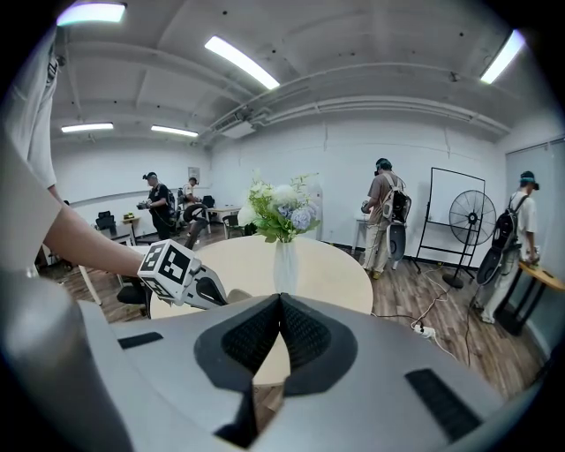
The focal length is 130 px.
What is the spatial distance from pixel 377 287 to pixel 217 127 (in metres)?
4.46

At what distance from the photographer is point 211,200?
4.42 metres

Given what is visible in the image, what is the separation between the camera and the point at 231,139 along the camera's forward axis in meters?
3.51

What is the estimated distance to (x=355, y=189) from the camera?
2286 millimetres

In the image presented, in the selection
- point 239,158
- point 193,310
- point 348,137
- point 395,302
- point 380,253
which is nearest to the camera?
point 193,310

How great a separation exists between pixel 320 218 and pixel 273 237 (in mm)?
2513

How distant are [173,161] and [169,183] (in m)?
0.68

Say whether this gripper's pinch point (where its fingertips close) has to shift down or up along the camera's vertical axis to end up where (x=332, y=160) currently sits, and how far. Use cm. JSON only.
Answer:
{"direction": "up", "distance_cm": 138.5}

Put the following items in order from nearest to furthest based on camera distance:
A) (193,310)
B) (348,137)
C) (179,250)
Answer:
1. (179,250)
2. (193,310)
3. (348,137)

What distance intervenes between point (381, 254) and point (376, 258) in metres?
0.10

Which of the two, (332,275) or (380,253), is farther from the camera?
(380,253)

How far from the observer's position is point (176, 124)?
235.7cm

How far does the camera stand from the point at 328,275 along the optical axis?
557mm

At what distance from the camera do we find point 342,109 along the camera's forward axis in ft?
5.73

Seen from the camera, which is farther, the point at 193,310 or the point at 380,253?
the point at 380,253

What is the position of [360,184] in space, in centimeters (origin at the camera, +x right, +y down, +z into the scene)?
(144.2, -80.5, 221.6)

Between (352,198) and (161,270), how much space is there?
8.990 feet

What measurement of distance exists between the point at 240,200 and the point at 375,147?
3.56 metres

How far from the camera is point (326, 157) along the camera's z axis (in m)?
2.41

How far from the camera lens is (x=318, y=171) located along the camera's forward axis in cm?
256.2

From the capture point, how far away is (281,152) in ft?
9.35

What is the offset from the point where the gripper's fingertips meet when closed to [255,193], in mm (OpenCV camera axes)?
(-54, -129, 179)

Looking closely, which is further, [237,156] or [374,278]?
[237,156]

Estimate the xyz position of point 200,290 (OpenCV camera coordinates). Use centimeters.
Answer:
(-19.0, 14.3, 26.4)

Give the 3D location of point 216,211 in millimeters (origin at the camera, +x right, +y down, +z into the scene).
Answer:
(-1602, -404, 3017)

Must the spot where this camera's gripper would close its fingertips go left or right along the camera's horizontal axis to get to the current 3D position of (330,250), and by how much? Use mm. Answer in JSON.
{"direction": "right", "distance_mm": 311}

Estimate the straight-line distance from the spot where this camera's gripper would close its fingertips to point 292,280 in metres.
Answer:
0.27
